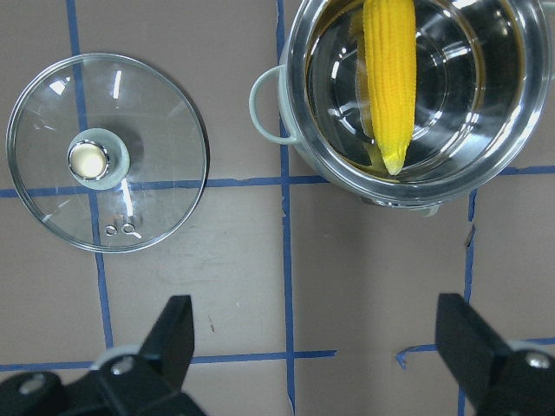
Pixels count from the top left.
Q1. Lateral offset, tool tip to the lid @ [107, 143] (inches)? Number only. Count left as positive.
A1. 8.4

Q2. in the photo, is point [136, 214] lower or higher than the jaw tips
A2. higher

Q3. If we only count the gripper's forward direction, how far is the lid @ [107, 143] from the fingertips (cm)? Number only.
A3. 30.0

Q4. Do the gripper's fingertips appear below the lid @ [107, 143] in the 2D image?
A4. yes

